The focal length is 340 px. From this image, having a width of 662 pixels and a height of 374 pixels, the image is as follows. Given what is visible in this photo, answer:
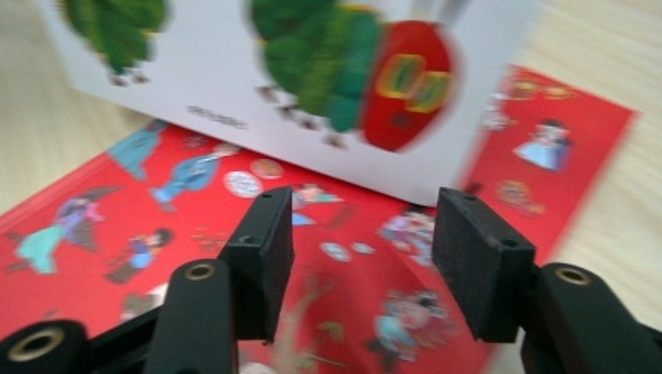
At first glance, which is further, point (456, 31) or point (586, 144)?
point (586, 144)

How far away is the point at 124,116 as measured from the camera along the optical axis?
0.603 ft

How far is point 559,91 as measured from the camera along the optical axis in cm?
16.4

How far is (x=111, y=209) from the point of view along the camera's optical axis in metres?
0.138

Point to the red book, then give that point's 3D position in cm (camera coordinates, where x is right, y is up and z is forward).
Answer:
(194,217), at (-5.4, -1.2, 13.4)

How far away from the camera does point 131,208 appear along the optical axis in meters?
0.138

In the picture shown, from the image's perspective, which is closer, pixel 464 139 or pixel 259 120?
pixel 464 139

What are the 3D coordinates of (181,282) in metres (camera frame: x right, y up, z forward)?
(-0.026, -0.017, 0.059)

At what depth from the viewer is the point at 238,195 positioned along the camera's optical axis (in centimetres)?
13.9

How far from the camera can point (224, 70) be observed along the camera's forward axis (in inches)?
4.92

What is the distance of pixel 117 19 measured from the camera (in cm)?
12.8

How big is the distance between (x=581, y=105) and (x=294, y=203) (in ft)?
0.464

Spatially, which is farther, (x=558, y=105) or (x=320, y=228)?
(x=558, y=105)

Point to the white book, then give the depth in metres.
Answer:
(313,77), 0.114 metres

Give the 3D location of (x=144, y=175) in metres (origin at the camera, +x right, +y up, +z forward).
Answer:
(-0.081, 0.005, 0.148)

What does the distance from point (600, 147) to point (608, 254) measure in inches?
1.83

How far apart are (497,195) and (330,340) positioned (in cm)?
8.4

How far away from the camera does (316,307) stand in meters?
0.112

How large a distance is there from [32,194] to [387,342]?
16.8 cm
